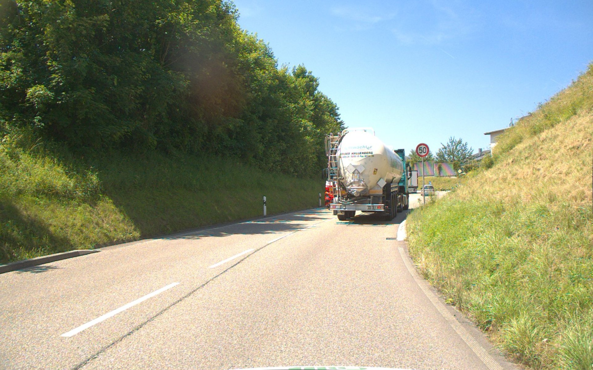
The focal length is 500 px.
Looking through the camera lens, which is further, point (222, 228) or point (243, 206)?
point (243, 206)

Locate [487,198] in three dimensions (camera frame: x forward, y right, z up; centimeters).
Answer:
(1110, 415, -35)

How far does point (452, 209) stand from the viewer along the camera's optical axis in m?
12.8

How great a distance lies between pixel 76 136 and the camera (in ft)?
57.0

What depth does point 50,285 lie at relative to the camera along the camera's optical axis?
25.1ft

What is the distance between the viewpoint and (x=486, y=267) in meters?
6.77

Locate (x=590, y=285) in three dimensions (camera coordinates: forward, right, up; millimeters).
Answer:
(4515, 2614, -899)

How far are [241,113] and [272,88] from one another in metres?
6.36

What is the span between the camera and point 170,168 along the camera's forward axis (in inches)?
911

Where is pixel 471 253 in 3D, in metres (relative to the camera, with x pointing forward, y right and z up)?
(7.52, 2.56, -1.03)

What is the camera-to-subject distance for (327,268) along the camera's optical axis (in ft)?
31.1

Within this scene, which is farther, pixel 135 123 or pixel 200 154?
pixel 200 154

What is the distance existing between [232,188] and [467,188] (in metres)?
14.1

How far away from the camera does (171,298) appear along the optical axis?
683 cm

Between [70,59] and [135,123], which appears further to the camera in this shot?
[135,123]

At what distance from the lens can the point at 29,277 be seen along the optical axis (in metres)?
8.52

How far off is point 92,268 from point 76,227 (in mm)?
4323

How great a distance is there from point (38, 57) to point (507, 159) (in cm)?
1643

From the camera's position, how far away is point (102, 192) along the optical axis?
1636 centimetres

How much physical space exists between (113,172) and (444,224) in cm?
1191

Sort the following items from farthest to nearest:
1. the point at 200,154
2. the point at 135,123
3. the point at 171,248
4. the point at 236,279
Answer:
the point at 200,154, the point at 135,123, the point at 171,248, the point at 236,279

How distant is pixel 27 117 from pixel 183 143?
1088 centimetres

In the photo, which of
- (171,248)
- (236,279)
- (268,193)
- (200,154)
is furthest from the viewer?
(268,193)
